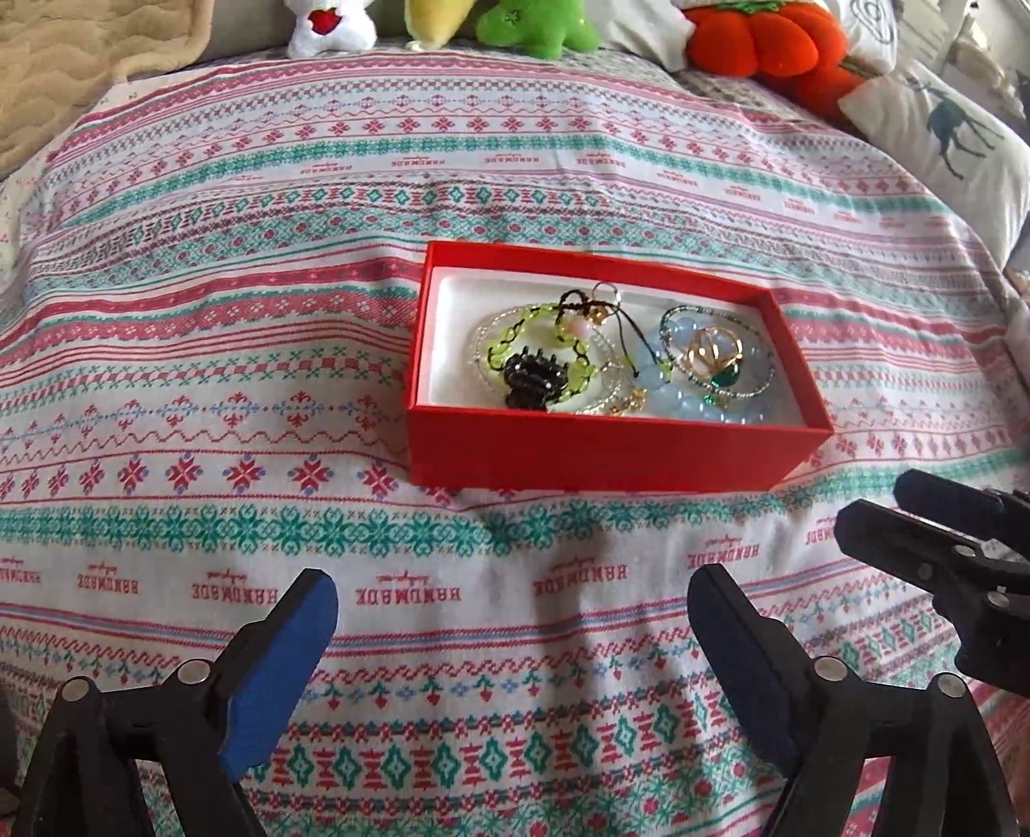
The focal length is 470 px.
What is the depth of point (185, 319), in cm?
21.5
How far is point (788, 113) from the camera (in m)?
0.521
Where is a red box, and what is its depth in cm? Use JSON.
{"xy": [605, 451], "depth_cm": 17.7}
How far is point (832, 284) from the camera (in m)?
0.315
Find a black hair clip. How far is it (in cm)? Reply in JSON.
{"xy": [530, 380], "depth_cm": 17.1}
